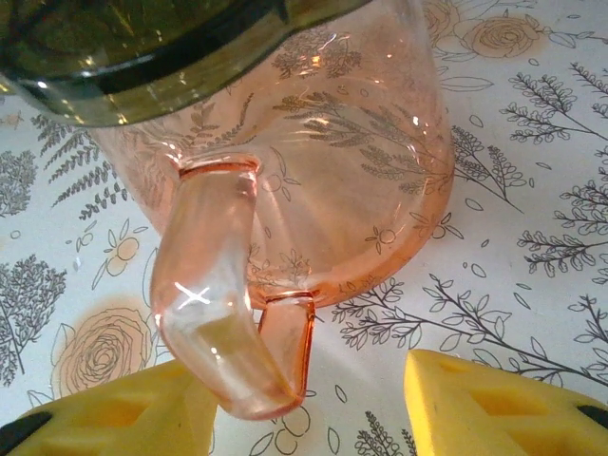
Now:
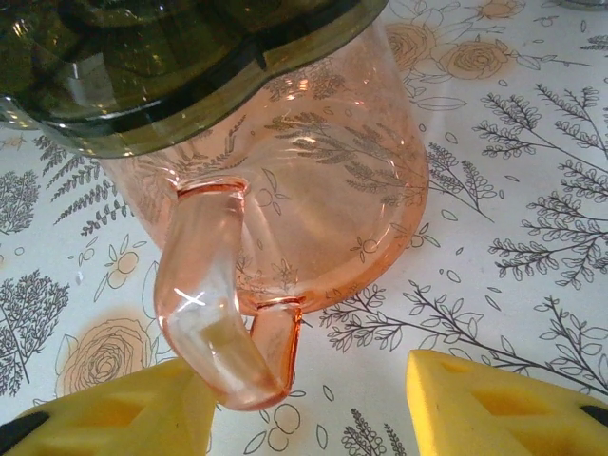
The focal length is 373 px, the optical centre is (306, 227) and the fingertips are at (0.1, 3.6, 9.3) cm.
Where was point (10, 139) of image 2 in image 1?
[8, 116]
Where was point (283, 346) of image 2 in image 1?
[296, 344]
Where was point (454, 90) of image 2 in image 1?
[480, 70]
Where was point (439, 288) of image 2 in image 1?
[462, 283]
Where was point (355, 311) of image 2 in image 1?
[371, 306]
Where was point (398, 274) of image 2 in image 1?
[418, 267]
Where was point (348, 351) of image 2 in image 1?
[362, 349]
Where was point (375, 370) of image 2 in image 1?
[392, 371]
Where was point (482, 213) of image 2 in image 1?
[510, 203]
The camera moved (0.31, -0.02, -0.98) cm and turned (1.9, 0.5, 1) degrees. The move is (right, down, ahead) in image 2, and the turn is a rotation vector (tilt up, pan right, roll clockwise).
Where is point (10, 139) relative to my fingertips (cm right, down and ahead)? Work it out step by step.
Same point in image 1: (8, 116)
Lens distortion: small
Corrected for the turn = (8, 116) rotated by (-1.9, -0.5, -1) degrees = (4, 134)
Disparity in x = 4 - 10 = -6 px, too small to triangulate
Depth by eye ~ 24.2 cm
Right of the camera ~ -19.5 cm
Down from the camera ~ -5.8 cm
Offset = (right, down, depth) - fingertips = (-19.5, -5.8, 24.2) - (0.1, 3.6, 9.3) = (-19.6, -9.4, 14.9) cm
Is that point where the fingertips would close? no
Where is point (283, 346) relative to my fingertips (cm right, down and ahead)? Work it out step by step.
Same point in image 1: (296, 344)
Lens distortion: small
Corrected for the turn = (296, 344) rotated by (-1.9, -0.5, -1) degrees = (295, 358)
Disparity in x = 295 - 283 = 12 px
Pixels from centre = 295 - 306 = -11 px
Depth = (focal length * move right - pixels from centre * move ahead) / disparity = (373 * 0.31 - (-11) * (-0.98)) / 12 = (115.63 - 10.78) / 12 = 104.85 / 12 = 8.7 cm
Right of the camera = (x - centre x) * depth / focal length = (283 - 306) * 8.7 / 373 = -0.5 cm
Down from the camera = (y - centre y) * depth / focal length = (346 - 227) * 8.7 / 373 = 2.8 cm
Offset = (right, down, depth) - fingertips = (-0.5, 2.8, 8.7) - (0.1, 3.6, 9.3) = (-0.6, -0.8, -0.6) cm
Is that point where the fingertips would close? yes
